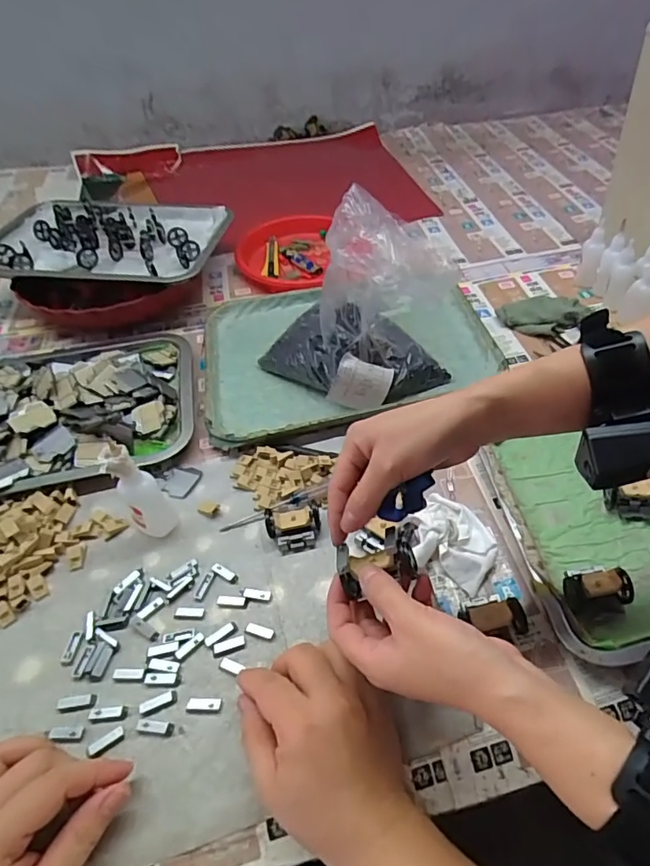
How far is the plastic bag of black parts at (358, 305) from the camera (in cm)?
54.8
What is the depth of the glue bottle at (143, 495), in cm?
44.6
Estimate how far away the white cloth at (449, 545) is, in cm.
44.2
